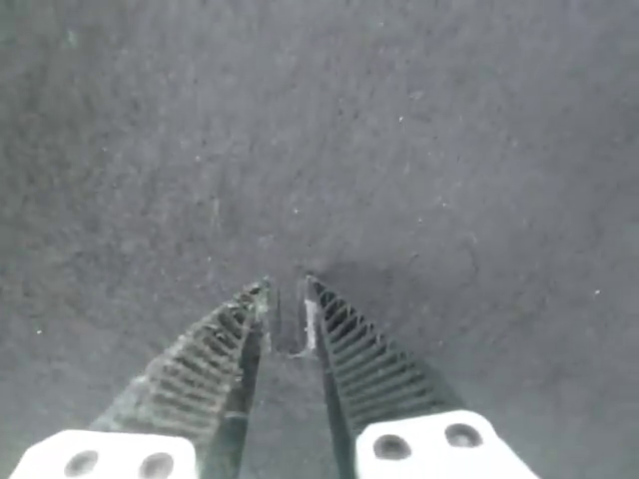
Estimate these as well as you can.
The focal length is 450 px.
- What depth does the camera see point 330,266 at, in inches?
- 5.5 in
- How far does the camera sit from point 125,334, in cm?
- 14.4 cm
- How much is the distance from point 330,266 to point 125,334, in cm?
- 6.9 cm
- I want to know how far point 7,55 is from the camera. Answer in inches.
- 4.8 in
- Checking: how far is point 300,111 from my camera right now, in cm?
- 12.7 cm
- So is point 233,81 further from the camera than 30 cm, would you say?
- No
